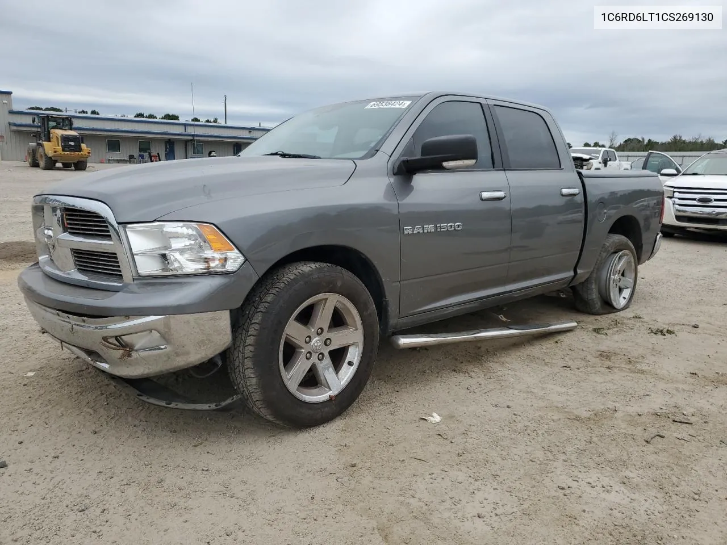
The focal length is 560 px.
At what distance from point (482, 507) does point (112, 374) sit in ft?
6.16

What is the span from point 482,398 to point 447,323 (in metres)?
1.45

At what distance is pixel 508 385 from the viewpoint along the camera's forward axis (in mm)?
3617

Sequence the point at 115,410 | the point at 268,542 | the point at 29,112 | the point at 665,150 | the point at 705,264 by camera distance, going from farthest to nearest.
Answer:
the point at 29,112 → the point at 665,150 → the point at 705,264 → the point at 115,410 → the point at 268,542

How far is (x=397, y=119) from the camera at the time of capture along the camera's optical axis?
351 cm

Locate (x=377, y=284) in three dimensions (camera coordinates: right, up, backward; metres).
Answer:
(0.08, -0.07, -3.25)

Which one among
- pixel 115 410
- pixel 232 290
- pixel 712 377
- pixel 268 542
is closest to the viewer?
pixel 268 542

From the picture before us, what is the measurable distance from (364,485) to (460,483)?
433 mm

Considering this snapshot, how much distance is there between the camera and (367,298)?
305 centimetres

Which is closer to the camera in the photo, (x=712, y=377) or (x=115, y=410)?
(x=115, y=410)

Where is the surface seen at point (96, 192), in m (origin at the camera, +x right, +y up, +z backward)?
(-1.26, 0.38, -2.64)

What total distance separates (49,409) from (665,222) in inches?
436

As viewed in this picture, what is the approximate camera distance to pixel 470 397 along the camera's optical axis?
3422 millimetres

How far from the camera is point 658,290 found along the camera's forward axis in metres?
6.49

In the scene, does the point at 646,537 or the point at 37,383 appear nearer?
the point at 646,537

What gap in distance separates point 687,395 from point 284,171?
280 centimetres

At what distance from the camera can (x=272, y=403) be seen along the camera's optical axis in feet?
8.91

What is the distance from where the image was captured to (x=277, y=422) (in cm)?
280

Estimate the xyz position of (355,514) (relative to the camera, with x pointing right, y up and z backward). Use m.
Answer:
(-0.03, -0.99, -2.29)

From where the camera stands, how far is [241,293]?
2578 mm

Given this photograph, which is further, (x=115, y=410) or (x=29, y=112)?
(x=29, y=112)

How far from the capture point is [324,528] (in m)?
2.21

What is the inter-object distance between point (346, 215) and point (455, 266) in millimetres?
956
